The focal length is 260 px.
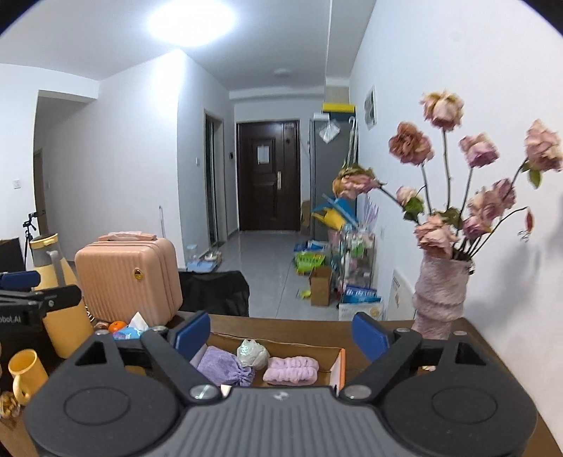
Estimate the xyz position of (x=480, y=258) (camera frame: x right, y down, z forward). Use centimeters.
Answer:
(58.4, 1.4, 61.2)

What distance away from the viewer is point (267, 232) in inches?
190.27

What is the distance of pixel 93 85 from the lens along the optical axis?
2220 millimetres

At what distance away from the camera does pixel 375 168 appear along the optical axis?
1.99 meters

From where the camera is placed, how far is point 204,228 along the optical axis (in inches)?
136.62

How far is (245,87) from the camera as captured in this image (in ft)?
12.28

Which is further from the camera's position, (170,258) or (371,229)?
(371,229)

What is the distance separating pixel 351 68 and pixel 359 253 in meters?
2.41

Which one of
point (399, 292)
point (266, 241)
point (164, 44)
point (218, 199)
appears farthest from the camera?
point (266, 241)

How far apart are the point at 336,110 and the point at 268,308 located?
2.33 meters

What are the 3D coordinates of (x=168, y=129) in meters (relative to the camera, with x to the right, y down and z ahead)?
(-1.241, -1.359, 2.430)

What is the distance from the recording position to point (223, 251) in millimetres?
3840

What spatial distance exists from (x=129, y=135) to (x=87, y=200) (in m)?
1.10

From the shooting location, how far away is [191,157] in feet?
9.47

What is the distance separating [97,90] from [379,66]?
3412mm

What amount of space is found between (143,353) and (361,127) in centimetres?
283.5

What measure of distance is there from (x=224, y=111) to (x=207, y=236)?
212.7 centimetres

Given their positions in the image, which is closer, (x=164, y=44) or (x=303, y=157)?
(x=164, y=44)

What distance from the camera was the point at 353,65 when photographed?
8.103ft

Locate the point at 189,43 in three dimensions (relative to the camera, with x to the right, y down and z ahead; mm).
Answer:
(-1014, -2300, 2019)

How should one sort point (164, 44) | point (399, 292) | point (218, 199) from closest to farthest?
point (399, 292) → point (164, 44) → point (218, 199)

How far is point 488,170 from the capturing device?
0.53m

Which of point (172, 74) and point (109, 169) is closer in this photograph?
point (172, 74)
